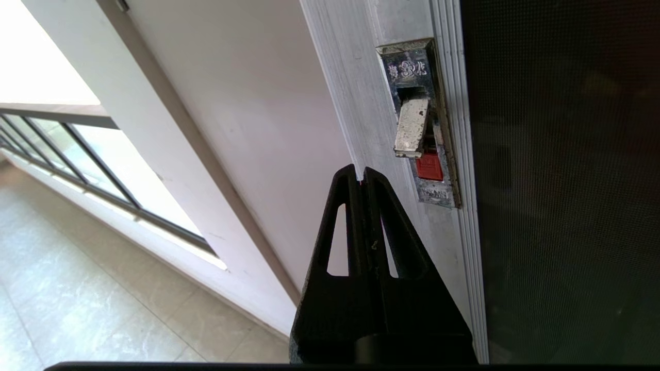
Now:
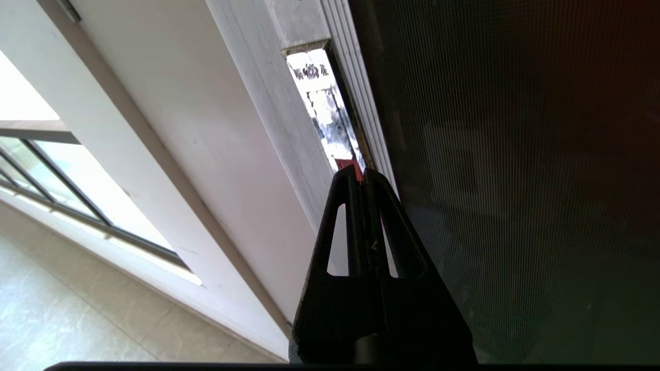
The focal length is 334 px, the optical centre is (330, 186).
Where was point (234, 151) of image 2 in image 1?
[271, 140]
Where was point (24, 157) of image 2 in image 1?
[59, 139]
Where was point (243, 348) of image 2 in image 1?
[263, 333]
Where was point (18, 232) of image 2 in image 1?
[53, 211]
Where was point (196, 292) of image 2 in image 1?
[220, 277]
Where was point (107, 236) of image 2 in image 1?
[136, 218]
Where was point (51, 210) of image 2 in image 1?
[84, 191]
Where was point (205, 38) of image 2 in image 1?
[252, 28]
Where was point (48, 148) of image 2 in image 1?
[85, 131]
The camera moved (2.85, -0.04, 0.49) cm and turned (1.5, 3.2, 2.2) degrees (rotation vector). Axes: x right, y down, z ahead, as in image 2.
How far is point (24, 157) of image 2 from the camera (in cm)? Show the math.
Match in image 1: (59, 139)
Lens distortion: small
Without the rotation = (59, 139) rotated by (-1.5, -3.2, -2.2) degrees = (26, 157)
Disparity in x = 26 − 24 = 2 px, too small to triangulate
Estimated depth ≈ 198.5 cm
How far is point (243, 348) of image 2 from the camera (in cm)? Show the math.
Match in image 1: (263, 333)
Lens distortion: small
Without the rotation = (263, 333) rotated by (-1.5, -3.2, -2.2) degrees = (248, 348)
Disparity in x = 248 − 243 = 5 px, too small to triangulate
Estimated depth ≈ 169.1 cm
